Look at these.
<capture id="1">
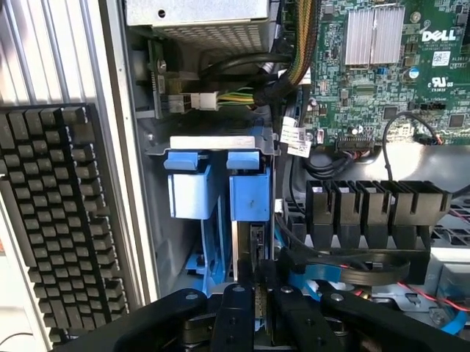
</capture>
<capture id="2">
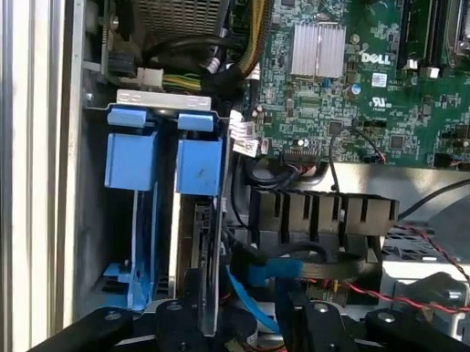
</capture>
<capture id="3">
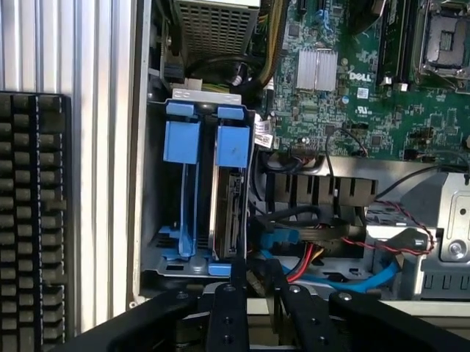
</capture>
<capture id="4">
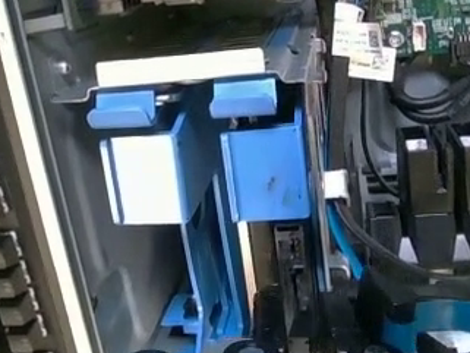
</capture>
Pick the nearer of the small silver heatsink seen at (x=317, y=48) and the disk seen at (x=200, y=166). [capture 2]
The closer one is the disk.
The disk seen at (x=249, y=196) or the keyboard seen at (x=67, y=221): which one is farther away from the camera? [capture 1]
The keyboard is the more distant one.
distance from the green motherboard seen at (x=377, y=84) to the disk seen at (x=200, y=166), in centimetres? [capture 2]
Straight line: 22.0 centimetres.
